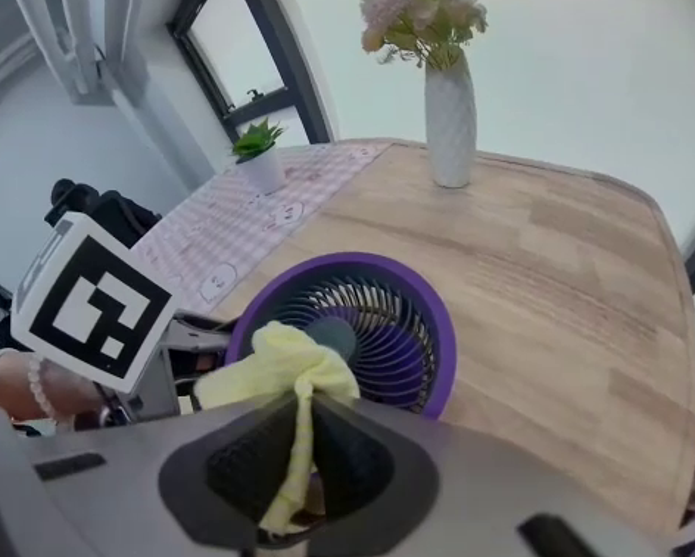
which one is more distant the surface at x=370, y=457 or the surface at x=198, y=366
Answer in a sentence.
The surface at x=198, y=366 is the more distant one.
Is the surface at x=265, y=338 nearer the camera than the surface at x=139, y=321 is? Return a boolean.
False
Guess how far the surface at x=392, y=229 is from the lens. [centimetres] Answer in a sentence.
The surface at x=392, y=229 sits about 31.6 centimetres away.
